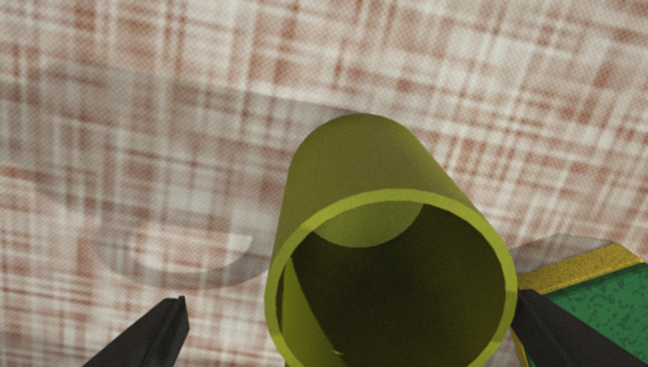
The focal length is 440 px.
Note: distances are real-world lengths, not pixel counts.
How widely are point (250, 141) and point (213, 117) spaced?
19 millimetres

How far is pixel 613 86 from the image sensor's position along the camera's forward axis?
18.6cm

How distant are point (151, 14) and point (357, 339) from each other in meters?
0.146

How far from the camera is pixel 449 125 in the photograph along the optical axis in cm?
19.2

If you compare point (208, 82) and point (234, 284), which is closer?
point (208, 82)

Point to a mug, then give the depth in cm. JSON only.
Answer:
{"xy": [383, 257], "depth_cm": 19.5}

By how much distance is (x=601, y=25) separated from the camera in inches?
7.01

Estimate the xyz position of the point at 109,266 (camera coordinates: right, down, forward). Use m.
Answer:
(-0.105, 0.041, 0.214)

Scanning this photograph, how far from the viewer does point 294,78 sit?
0.603 feet

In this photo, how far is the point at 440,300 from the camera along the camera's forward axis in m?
0.150

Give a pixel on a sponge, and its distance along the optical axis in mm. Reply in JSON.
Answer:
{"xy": [597, 295], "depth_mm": 193}

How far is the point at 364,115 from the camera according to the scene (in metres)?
0.184

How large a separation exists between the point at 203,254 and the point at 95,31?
10.7 centimetres

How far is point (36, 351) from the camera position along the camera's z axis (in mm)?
231

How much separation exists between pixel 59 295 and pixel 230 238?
93 millimetres

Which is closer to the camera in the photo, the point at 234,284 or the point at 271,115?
the point at 271,115

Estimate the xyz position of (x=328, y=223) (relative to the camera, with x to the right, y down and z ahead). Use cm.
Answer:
(0.2, 1.9, 20.3)

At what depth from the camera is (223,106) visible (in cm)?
18.7
